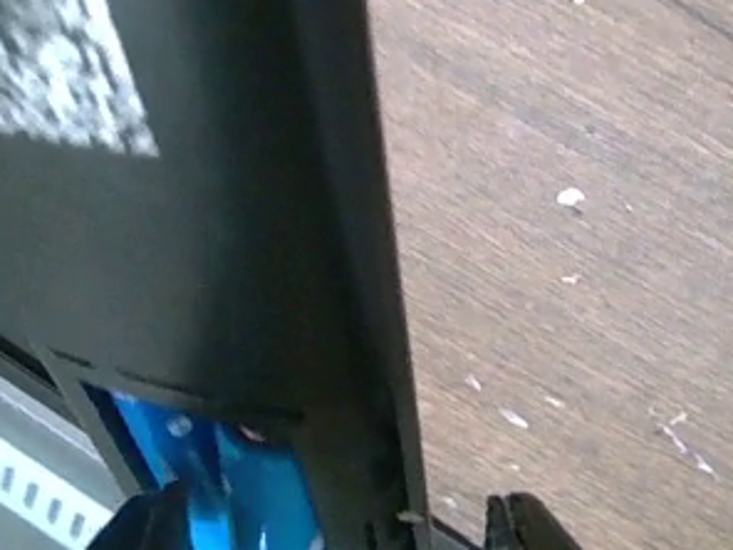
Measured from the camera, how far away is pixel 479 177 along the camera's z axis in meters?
0.241

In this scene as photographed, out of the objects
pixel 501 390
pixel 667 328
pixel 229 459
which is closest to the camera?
pixel 229 459

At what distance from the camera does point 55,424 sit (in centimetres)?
35.6

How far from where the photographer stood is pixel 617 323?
0.248 metres

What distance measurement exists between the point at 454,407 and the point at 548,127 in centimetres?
9.4

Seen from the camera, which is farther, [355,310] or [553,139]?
[553,139]

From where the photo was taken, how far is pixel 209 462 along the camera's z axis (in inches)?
3.81

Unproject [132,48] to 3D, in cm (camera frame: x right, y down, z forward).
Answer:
(-1.2, -1.2, 5.0)

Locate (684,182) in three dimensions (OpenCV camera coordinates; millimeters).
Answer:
(73, -22, 222)

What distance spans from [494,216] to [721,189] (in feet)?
0.181

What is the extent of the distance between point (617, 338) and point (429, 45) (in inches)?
3.53

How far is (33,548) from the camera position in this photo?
0.405 meters

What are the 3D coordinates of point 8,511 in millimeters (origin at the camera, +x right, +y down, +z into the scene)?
(-145, 95, 398)

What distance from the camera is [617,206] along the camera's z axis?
23.1 cm

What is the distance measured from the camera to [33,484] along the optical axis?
38.1 centimetres

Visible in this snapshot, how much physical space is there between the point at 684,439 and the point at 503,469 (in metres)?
0.055

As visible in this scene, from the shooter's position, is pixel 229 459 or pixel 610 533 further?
pixel 610 533

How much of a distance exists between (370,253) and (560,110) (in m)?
0.167

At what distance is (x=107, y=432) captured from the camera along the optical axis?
96 mm

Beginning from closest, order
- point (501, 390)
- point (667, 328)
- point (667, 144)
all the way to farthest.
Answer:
point (667, 144), point (667, 328), point (501, 390)

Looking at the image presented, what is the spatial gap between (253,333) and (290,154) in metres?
0.018

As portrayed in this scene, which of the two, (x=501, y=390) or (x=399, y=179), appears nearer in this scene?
(x=399, y=179)

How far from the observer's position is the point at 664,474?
0.880ft
